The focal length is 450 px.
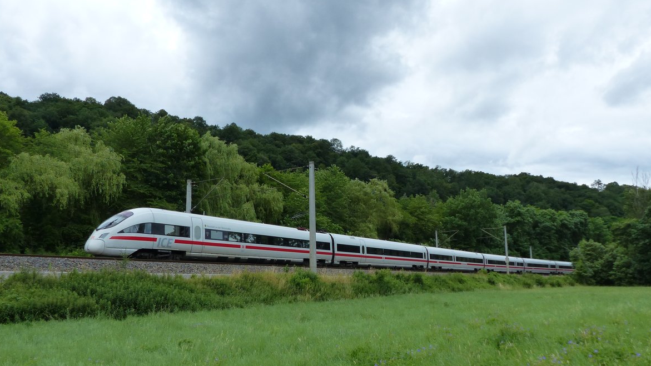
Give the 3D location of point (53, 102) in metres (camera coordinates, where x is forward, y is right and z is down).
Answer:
(63.10, -38.50, -11.41)

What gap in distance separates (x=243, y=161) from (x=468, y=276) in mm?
24173

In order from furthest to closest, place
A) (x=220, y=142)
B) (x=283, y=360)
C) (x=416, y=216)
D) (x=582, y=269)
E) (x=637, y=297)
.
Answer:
(x=416, y=216)
(x=582, y=269)
(x=220, y=142)
(x=637, y=297)
(x=283, y=360)

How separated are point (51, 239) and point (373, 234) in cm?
3773

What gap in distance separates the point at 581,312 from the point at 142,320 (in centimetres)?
1088

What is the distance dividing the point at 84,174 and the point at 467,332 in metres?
32.2

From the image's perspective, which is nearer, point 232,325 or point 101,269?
point 232,325

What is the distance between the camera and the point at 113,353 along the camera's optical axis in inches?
279

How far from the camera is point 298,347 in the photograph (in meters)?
7.74

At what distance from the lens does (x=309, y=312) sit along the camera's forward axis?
14.1m

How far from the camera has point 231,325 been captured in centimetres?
1070

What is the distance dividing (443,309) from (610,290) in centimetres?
2323

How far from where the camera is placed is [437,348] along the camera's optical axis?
678 cm

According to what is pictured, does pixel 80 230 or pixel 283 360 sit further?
pixel 80 230

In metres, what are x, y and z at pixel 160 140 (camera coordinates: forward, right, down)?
(41.28, -15.27, -3.90)

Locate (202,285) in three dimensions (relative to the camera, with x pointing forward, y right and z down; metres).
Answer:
(17.01, -4.70, 3.92)

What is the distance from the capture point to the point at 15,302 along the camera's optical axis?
37.6 feet

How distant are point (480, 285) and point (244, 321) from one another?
95.0 ft

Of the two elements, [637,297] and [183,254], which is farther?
[183,254]

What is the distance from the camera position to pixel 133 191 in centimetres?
3839

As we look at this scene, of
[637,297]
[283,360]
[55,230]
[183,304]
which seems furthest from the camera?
[55,230]

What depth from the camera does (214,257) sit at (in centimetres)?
2556

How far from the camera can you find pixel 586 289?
125 feet
